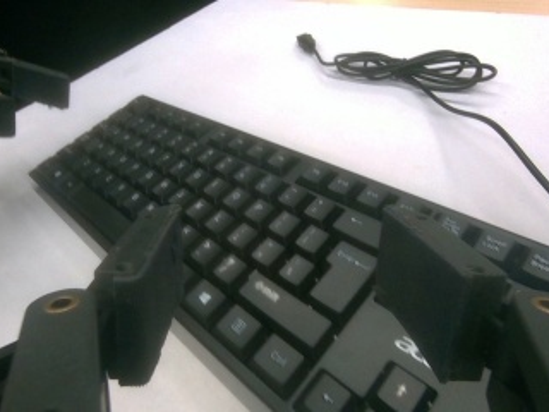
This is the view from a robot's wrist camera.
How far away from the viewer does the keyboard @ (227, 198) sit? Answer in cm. 22.5
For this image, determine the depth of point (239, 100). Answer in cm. 35.1
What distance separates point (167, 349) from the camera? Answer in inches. 7.4
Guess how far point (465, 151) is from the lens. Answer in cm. 24.9
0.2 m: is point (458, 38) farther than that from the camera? yes
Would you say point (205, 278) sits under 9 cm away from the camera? no
